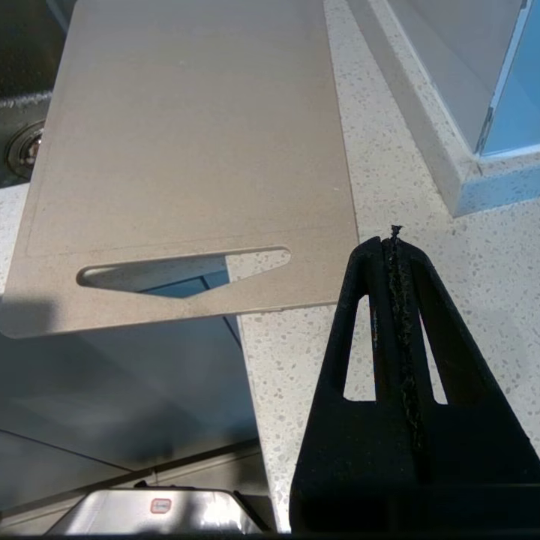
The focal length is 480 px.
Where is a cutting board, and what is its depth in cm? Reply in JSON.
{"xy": [191, 169], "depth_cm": 39.9}
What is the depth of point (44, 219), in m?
0.38
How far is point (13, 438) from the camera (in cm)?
67.4
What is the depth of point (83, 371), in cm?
52.3
